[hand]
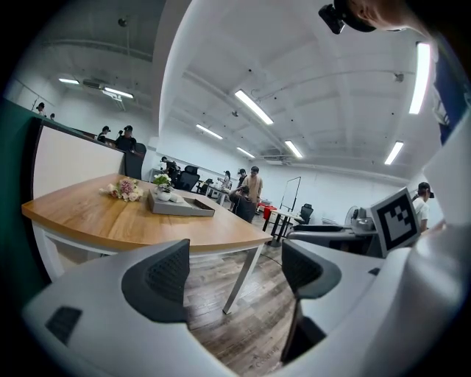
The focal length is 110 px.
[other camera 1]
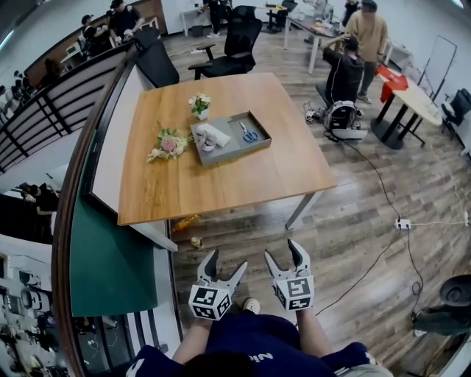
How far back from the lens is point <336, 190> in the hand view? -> 3.61 m
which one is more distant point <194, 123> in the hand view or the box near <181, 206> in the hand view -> point <194, 123> in the hand view
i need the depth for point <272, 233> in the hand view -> 2.14 m
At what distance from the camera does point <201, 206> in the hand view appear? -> 0.72 m
